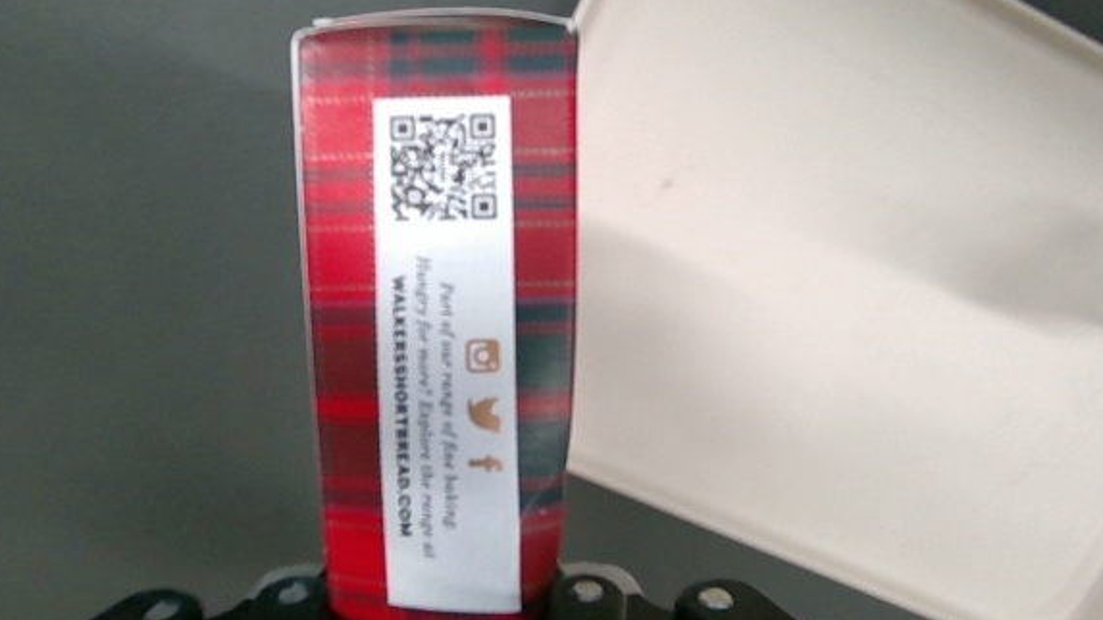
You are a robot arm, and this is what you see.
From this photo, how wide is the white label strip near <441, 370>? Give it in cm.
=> 1.7 cm
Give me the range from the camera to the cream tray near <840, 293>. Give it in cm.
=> 34.1 cm
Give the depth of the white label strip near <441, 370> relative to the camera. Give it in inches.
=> 3.8 in
